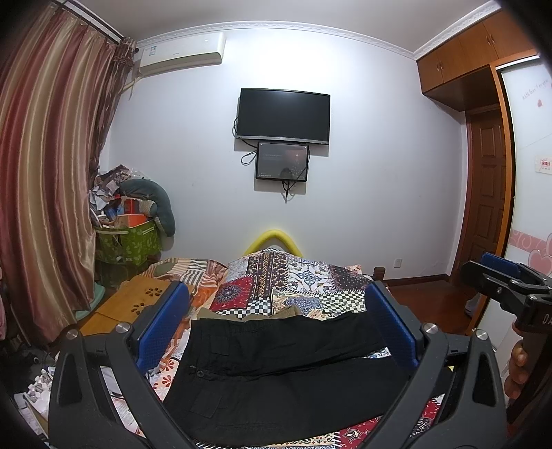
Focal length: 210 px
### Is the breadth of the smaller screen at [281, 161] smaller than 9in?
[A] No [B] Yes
A

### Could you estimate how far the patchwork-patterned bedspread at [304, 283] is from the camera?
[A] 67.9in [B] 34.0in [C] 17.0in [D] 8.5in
B

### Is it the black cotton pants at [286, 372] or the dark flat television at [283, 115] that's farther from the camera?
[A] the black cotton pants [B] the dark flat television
B

